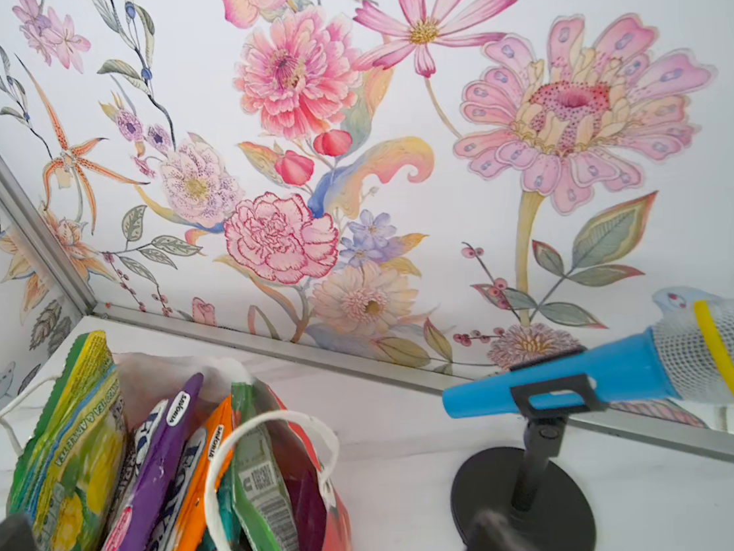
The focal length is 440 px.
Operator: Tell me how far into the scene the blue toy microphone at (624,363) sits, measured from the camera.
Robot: roughly 29.7 cm
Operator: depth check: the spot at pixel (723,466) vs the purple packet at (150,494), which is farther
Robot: the spot at pixel (723,466)
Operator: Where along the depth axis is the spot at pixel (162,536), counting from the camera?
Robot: roughly 24.3 cm
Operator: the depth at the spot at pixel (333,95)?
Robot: roughly 41.2 cm
